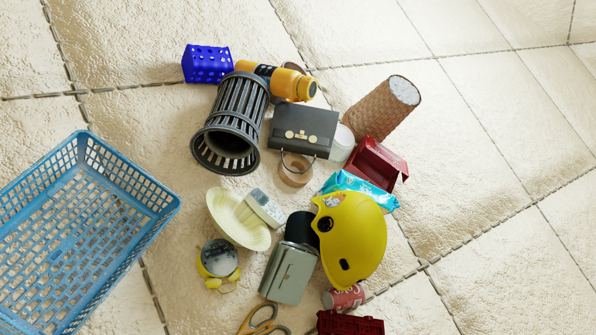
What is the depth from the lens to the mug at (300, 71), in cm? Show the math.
Opposite edges: (288, 60), (273, 105)
Physical span across the view ≈ 13.6 cm
Span in pixels = √((288 − 273)² + (105 − 60)²) = 47 px
Focal length ≈ 430 px
Distance = focal length × physical span / span in pixels = 430 × 13.6 / 47 = 124.4 cm
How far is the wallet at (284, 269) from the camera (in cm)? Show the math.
Opposite edges: (300, 243), (275, 302)
Physical span across the view ≈ 14.0 cm
Span in pixels = √((300 − 275)² + (302 − 243)²) = 64 px
Distance = focal length × physical span / span in pixels = 430 × 14.0 / 64 = 94.1 cm
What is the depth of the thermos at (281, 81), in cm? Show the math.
Opposite edges: (235, 63), (315, 94)
Physical span across the view ≈ 23.0 cm
Span in pixels = √((315 − 235)² + (94 − 63)²) = 86 px
Distance = focal length × physical span / span in pixels = 430 × 23.0 / 86 = 115.0 cm
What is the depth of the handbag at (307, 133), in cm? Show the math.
Opposite edges: (270, 123), (334, 136)
Physical span across the view ≈ 17.3 cm
Span in pixels = √((334 − 270)² + (136 − 123)²) = 65 px
Distance = focal length × physical span / span in pixels = 430 × 17.3 / 65 = 114.4 cm
